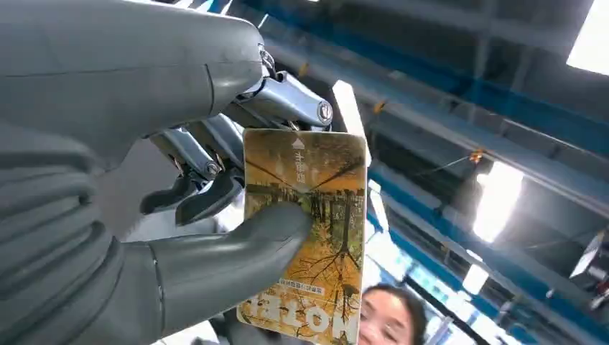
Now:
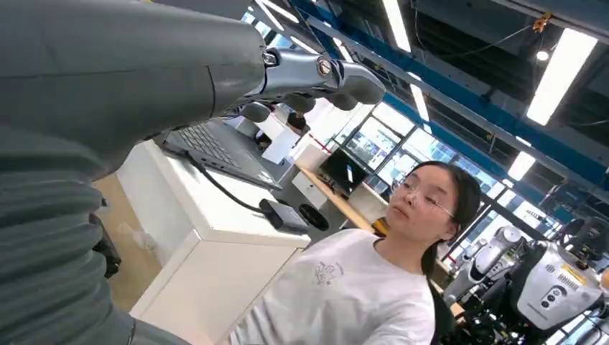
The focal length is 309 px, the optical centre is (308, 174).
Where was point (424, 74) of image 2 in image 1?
[384, 186]
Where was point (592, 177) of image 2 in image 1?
[539, 297]
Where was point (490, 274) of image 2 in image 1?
out of view
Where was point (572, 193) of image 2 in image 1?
[524, 312]
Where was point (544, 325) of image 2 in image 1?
out of view
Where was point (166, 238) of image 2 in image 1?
out of view
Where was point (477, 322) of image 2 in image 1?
out of view
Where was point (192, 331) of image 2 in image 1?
out of view
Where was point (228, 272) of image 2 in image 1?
out of view
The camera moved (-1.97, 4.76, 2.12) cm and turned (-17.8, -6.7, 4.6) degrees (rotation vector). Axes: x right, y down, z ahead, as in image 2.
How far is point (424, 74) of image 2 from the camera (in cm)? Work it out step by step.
Same point in image 1: (384, 186)
Lens distortion: small
Without the rotation = (384, 186) rotated by (17.8, 6.7, -4.6) degrees = (425, 78)
Disparity in y = 78 - 74 = 4 px, too small to triangulate
Estimated depth ≈ 403.5 cm
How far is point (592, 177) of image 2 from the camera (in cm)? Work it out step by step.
Same point in image 1: (539, 297)
Lens distortion: small
Without the rotation = (539, 297) rotated by (17.8, 6.7, -4.6) degrees = (589, 181)
Disparity in y = 181 - 177 = 4 px, too small to triangulate
Estimated depth ≈ 319.1 cm
